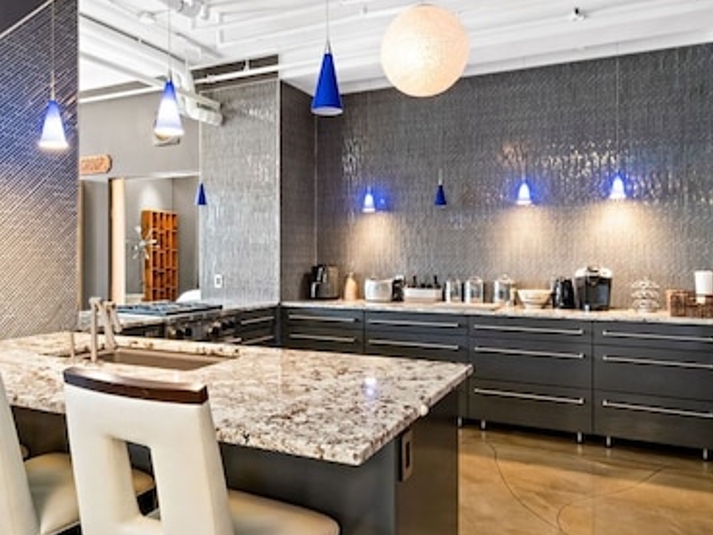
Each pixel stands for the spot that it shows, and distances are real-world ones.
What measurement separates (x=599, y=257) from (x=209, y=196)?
134 inches

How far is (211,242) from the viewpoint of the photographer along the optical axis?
222 inches

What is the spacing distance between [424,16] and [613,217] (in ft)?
10.5

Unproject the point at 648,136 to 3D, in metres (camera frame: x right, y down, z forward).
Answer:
(2.23, -1.01, 4.92)

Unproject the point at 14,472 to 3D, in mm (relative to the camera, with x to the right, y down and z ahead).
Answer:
(-900, 538, 1541)

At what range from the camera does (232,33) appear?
4.64 m

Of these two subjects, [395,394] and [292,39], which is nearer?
[395,394]

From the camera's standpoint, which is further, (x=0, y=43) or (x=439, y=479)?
(x=0, y=43)

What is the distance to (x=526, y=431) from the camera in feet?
15.7

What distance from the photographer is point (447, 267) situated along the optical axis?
558 cm

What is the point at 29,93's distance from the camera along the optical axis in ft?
9.98

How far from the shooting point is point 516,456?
424 cm

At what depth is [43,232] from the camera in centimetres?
313

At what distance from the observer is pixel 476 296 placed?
17.6ft

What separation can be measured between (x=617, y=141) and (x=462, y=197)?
128 centimetres

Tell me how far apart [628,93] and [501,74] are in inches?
39.7

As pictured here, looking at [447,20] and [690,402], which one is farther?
[690,402]

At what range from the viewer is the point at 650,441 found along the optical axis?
169 inches

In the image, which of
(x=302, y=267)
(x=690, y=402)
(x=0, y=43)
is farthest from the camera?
(x=302, y=267)

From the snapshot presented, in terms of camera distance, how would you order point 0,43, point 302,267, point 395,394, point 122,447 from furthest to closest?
point 302,267
point 0,43
point 395,394
point 122,447

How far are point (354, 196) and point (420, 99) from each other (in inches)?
41.8

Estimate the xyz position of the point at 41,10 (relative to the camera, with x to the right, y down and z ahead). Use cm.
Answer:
(-165, -134, 308)

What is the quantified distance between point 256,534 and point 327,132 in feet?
16.0
